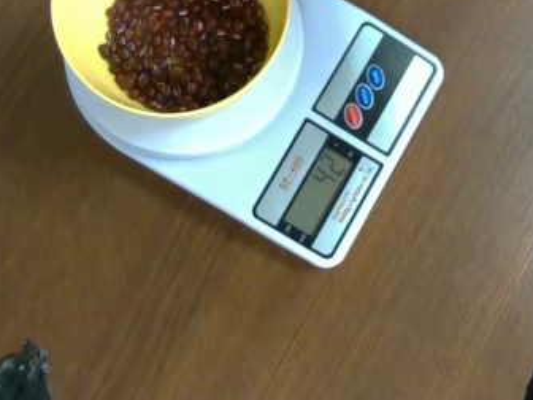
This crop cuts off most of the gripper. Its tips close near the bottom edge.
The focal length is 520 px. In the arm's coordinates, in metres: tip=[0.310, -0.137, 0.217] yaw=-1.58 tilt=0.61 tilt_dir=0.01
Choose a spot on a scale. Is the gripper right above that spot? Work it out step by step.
Scale: pixel (287, 161)
Going straight down, the gripper lands at: (296, 313)
Error right in the image ≈ -0.007 m
Error up in the image ≈ 0.091 m
Image right, in the arm's axes = (cos(yaw), sin(yaw)) = (cos(-1.58), sin(-1.58)) = (-0.009, -1.000)
Image up, in the arm's axes = (-sin(yaw), cos(yaw)) = (1.000, -0.009)
Move = error right * image right + error up * image up = -0.007 * (-0.009, -1.000) + 0.091 * (1.000, -0.009) = (0.091, 0.006) m
New position = tip + move = (0.310, -0.137) + (0.091, 0.006) = (0.401, -0.131) m
Distance to move = sqrt(0.091^2 + 0.006^2) = 0.091 m
Lined up (within 0.02 m)? 0.091 >= 0.02, so no
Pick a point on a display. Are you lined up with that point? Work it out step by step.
Display: pixel (330, 170)
Going straight down, the gripper lands at: (296, 313)
Error right in the image ≈ 0.019 m
Error up in the image ≈ 0.087 m
Image right, in the arm's axes = (cos(yaw), sin(yaw)) = (cos(-1.58), sin(-1.58)) = (-0.009, -1.000)
Image up, in the arm's axes = (-sin(yaw), cos(yaw)) = (1.000, -0.009)
Move = error right * image right + error up * image up = 0.019 * (-0.009, -1.000) + 0.087 * (1.000, -0.009) = (0.087, -0.020) m
New position = tip + move = (0.310, -0.137) + (0.087, -0.020) = (0.397, -0.157) m
Distance to move = sqrt(0.087^2 + (-0.020)^2) = 0.089 m
Lined up (within 0.02 m)? 0.089 >= 0.02, so no
